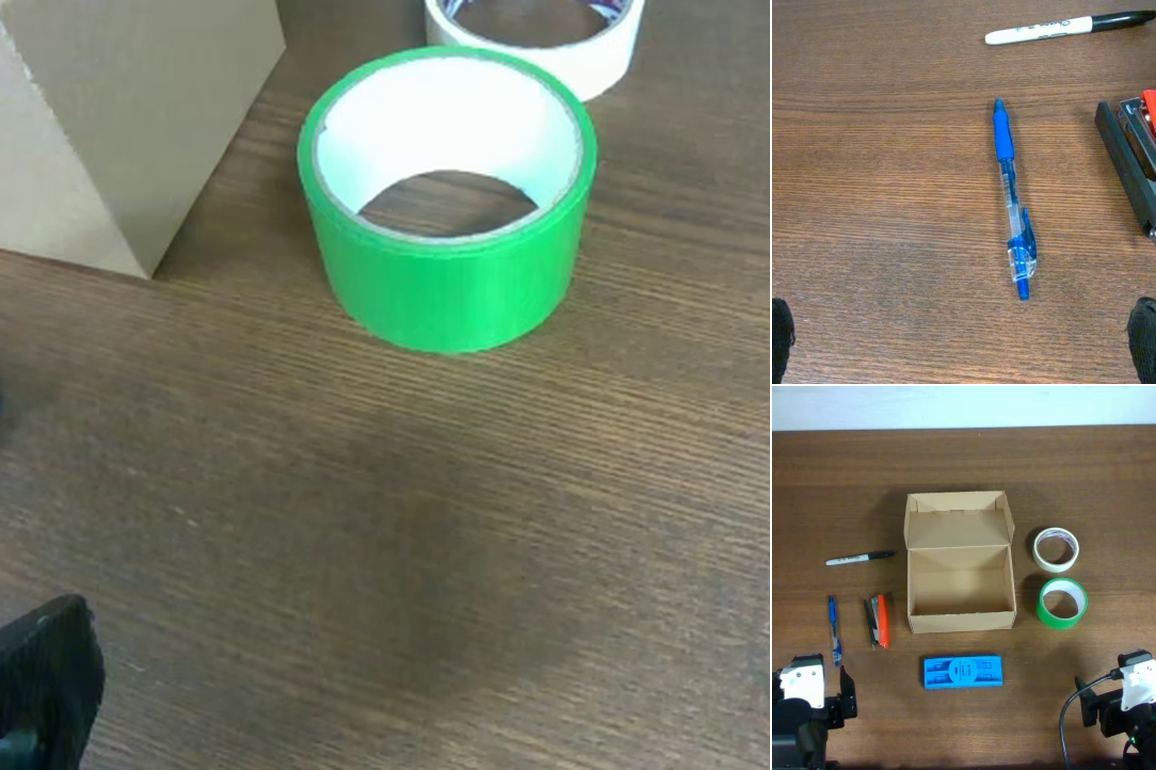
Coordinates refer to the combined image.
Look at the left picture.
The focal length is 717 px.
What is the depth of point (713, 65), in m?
0.306
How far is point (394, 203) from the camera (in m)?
0.270
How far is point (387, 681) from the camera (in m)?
0.187
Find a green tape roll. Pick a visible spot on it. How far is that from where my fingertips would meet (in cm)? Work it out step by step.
Where the fingertips would meet: pixel (443, 634), depth ≈ 9.5 cm
Green tape roll: pixel (451, 198), depth ≈ 27.0 cm
Ahead = object depth − fingertip depth = 27.0 − 9.5 = 17.5 cm
Right of the fingertips ≈ 0.3 cm
Down from the fingertips ≈ -10.0 cm
Straight-line distance = √(ahead² + right² + down²) = √(17.5² + 0.3² + (-10.0)²) = 20.2 cm
